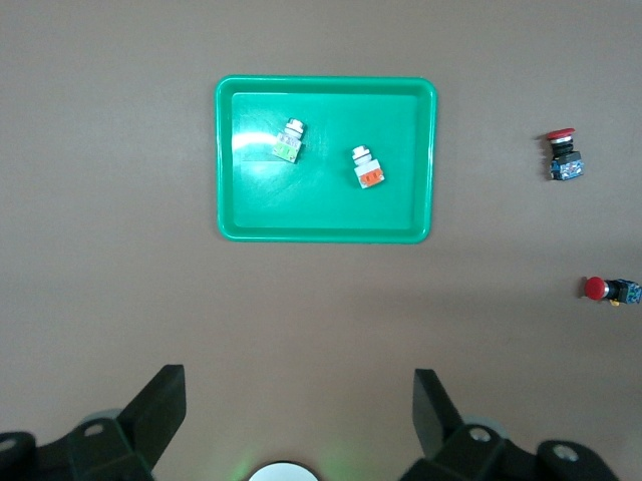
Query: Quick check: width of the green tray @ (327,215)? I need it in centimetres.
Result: 33.7 cm.
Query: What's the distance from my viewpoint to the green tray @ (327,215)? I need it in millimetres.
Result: 638 mm.
